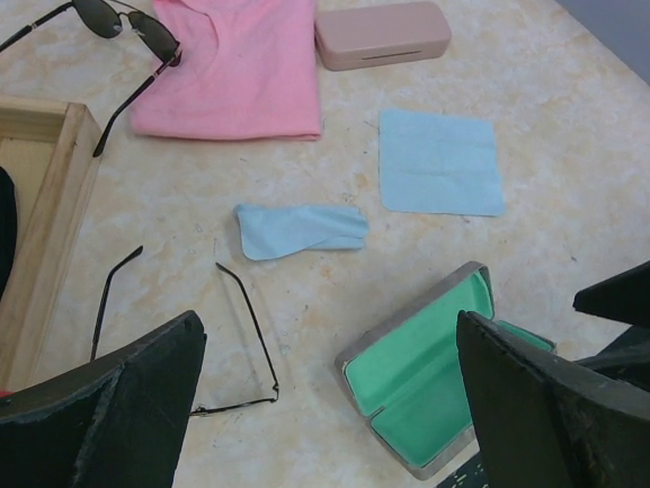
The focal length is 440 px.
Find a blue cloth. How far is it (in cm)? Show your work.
Location: (438, 165)
Edges: (380, 159), (496, 165)
Span in pixels = √((496 − 380)² + (165 − 159)²) = 116 px
Actual span ≈ 13.4 cm
Distance from the camera = focal length × actual span / span in pixels = 440 × 13.4 / 116 = 50.8 cm
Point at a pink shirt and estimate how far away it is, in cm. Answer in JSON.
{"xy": [243, 82], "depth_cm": 47.6}
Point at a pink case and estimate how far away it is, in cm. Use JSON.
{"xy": [403, 32], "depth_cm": 52.6}
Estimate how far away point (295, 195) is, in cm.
45.5
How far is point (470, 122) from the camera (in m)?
0.518
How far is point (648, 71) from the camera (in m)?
0.600
